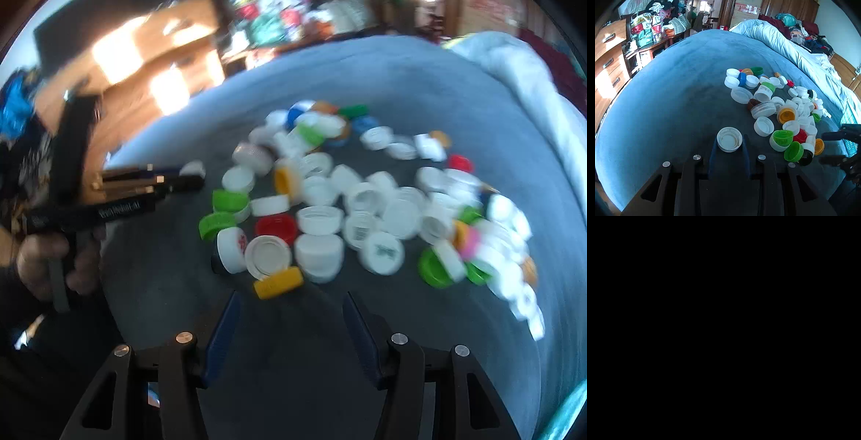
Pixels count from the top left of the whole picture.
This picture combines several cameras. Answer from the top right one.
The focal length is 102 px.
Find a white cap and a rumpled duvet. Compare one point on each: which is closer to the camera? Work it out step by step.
White cap: at (729, 141), depth ≈ 11.4 cm
Rumpled duvet: at (777, 38), depth ≈ 61.6 cm
Depths: 11.4 < 61.6
Closer: white cap
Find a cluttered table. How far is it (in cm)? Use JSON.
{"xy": [659, 43], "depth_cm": 69.3}
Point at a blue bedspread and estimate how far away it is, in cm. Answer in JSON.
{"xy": [669, 99], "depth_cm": 14.9}
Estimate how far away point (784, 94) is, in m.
0.240
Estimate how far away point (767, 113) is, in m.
0.144
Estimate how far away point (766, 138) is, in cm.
13.7
